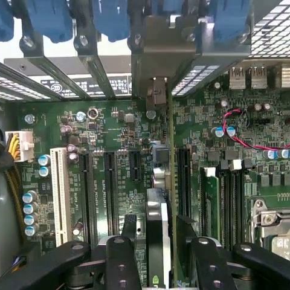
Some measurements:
camera range to the graphics card at (170,180)	5 inches.
estimated 3D distance, the motherboard at (105,121) to the graphics card at (170,180)	4 inches.
distance camera to the motherboard at (105,121)	8 inches.
farther from camera (point (223,177) vs point (25,90))	Point (223,177).
less depth (point (210,124) vs point (210,65))	Point (210,65).
more distant of point (163,272) / point (32,158)	Point (32,158).
